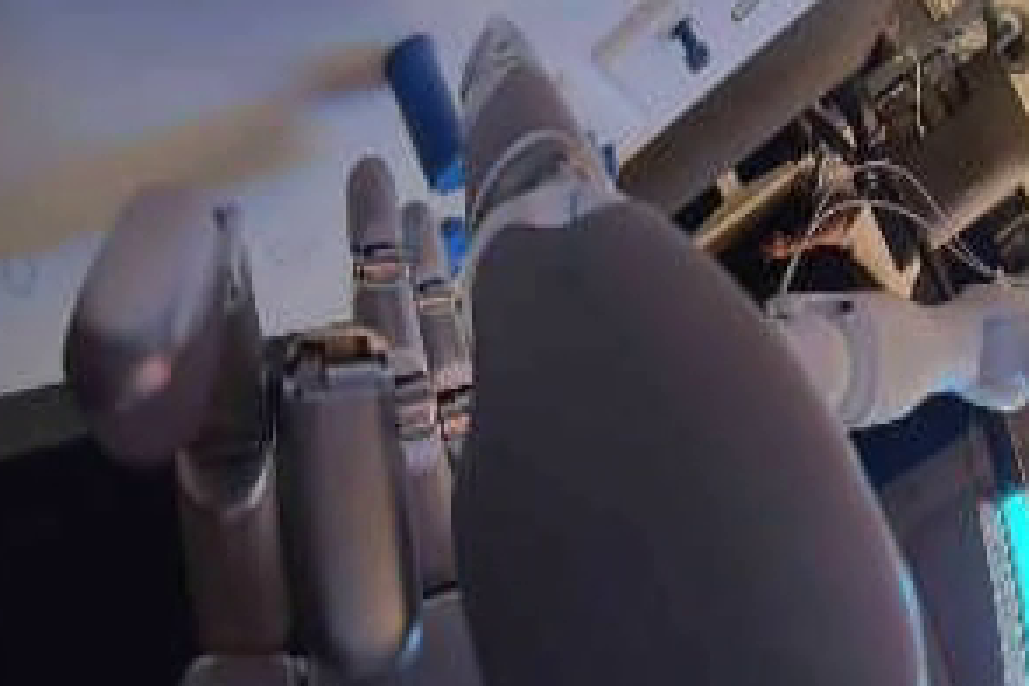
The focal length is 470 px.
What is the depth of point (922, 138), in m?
1.179
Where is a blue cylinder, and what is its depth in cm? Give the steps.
Location: (421, 89)
Edges: (403, 39), (458, 187)
Apparent size = √((458 - 403)² + (187 - 39)²) = 158 px
Physical size ≈ 4.4 cm
Distance = focal length × physical size / apparent size = 470 × 4.4 / 158 = 13.1 cm
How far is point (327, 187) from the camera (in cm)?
18.4
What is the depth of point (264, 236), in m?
0.181
